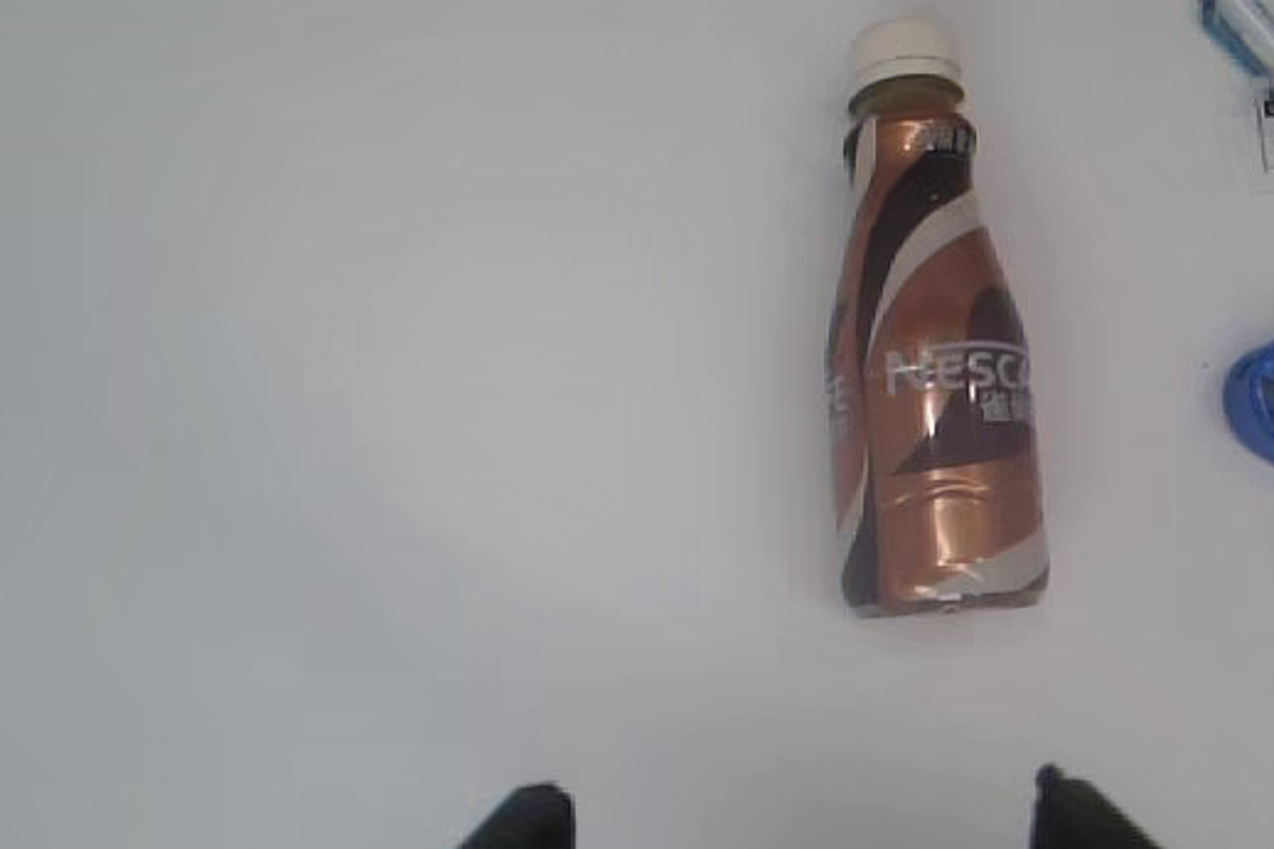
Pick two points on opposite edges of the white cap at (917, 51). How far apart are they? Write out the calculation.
True size ≈ 2.8 cm
Opposite edges: (852, 59), (955, 47)
Apparent size = √((955 − 852)² + (59 − 47)²) = 104 px
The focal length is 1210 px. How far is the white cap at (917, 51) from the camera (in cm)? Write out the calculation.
Depth = focal length × true size ÷ apparent size = 1210 × 2.8 ÷ 104 = 32.6 cm
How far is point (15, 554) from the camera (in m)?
0.361
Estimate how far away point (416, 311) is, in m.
0.368
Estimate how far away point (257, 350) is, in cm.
36.6
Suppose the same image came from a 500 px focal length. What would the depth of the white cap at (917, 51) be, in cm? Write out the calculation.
Depth = focal length × true size ÷ apparent size = 500 × 2.8 ÷ 104 = 13.5 cm
